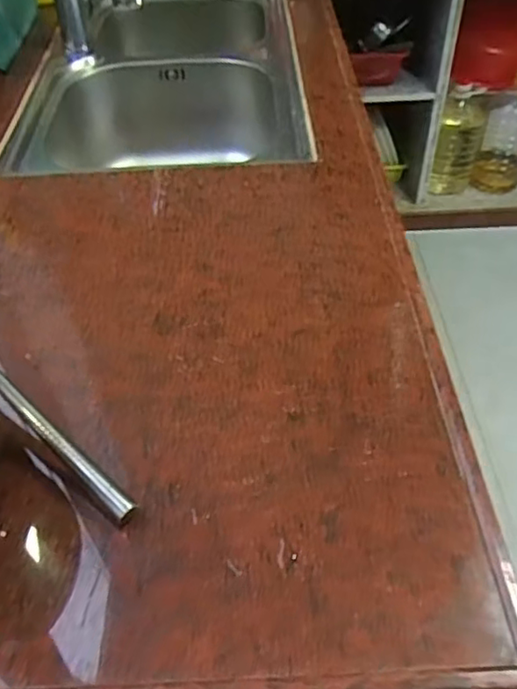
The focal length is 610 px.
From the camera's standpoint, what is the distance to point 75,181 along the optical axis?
0.734 metres

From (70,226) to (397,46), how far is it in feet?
4.507

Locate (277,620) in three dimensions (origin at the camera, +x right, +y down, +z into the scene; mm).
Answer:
(12, 175, 375)

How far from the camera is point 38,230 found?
67.6 cm

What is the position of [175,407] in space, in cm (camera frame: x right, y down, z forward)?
(-6.9, 5.2, 49.6)

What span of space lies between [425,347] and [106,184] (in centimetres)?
42.8

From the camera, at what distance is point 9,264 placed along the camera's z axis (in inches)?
24.95

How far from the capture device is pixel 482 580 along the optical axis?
1.279ft

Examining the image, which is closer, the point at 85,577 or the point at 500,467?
the point at 85,577

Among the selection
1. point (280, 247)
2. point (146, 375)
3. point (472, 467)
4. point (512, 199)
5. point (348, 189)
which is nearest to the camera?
point (472, 467)

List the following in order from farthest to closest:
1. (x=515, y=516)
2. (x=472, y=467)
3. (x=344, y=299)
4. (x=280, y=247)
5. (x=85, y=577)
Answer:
(x=515, y=516), (x=280, y=247), (x=344, y=299), (x=472, y=467), (x=85, y=577)

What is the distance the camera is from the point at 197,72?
108.0 cm

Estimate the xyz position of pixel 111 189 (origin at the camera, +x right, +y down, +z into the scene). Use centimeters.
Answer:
(-17.4, -18.2, 72.7)

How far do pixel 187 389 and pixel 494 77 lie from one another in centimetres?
198.4

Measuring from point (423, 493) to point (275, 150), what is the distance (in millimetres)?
585

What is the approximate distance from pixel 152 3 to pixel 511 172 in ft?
4.678

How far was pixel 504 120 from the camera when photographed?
206.5cm

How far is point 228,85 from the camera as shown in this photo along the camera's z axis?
3.586ft

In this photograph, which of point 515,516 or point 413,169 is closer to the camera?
point 515,516

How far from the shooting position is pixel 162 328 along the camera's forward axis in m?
0.564

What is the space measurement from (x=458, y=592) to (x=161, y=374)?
0.290m

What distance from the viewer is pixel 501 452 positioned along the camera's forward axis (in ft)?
4.911

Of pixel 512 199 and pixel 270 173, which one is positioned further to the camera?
pixel 512 199
